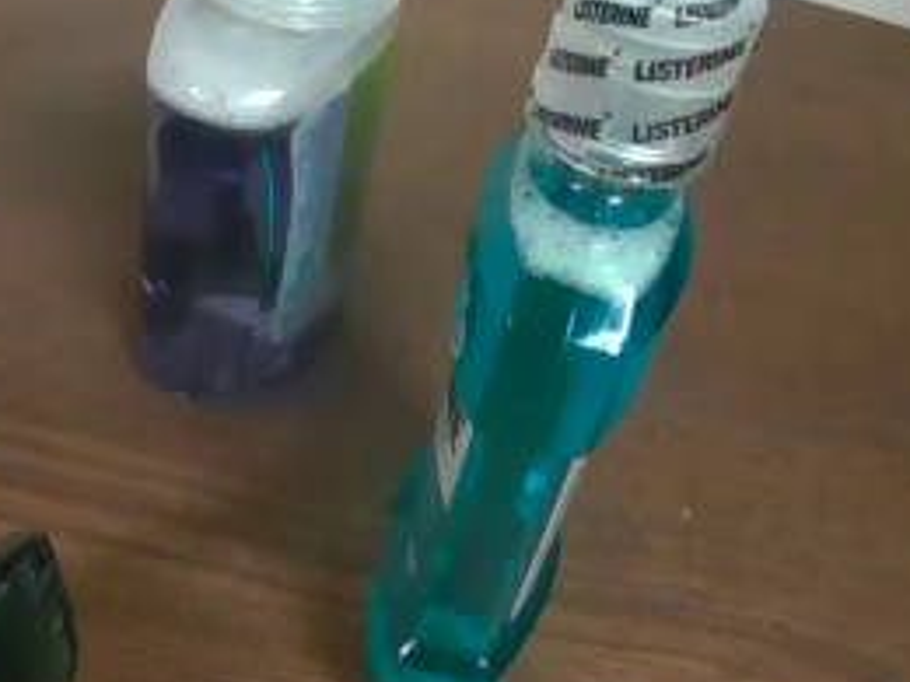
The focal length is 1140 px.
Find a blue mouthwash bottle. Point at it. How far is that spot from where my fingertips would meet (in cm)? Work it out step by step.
Where the fingertips would meet: pixel (610, 594), depth ~ 9.5 cm
Blue mouthwash bottle: pixel (579, 246), depth ~ 18.5 cm
Forward = object depth - fingertip depth = 18.5 - 9.5 = 9.0 cm
Right of the fingertips ~ -0.5 cm
Down from the fingertips ~ -2.4 cm
Distance = sqrt(forward**2 + right**2 + down**2) = sqrt(9.0**2 + (-0.5)**2 + (-2.4)**2) = 9.3 cm
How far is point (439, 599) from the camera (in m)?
0.229
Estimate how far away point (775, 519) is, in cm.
32.7
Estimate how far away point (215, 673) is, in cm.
24.7
